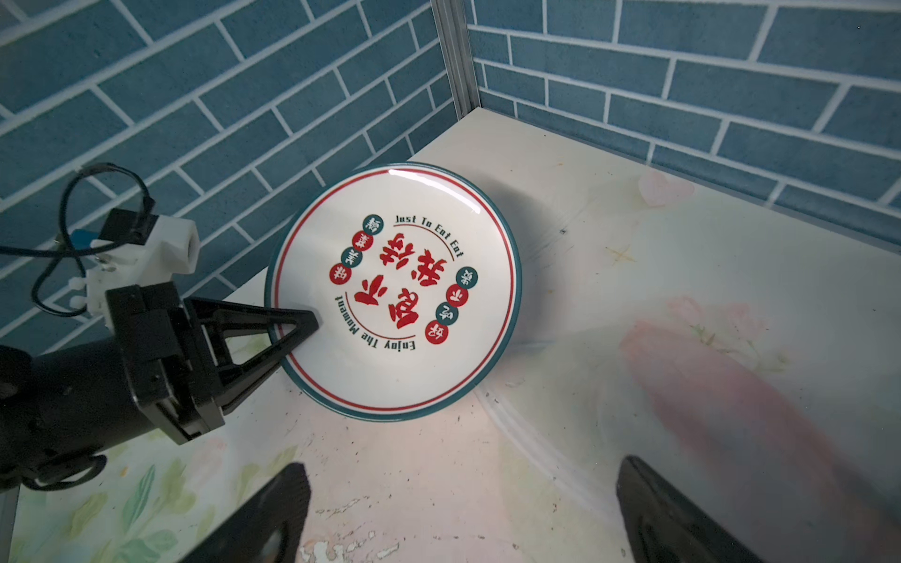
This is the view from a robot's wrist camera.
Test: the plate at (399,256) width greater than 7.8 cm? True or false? true
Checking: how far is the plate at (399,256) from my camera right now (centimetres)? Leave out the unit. 27.0
